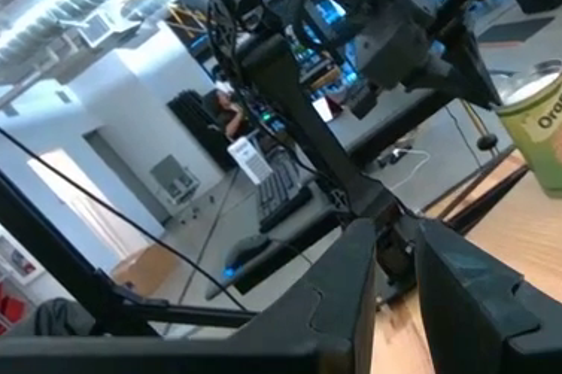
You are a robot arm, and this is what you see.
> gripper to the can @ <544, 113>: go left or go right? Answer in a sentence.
To center on the can @ <544, 113>, the arm must translate right.
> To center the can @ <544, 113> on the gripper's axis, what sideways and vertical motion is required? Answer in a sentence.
The gripper should go 15.0 cm to the right and 5.6 cm down.
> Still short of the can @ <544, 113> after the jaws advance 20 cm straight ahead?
yes
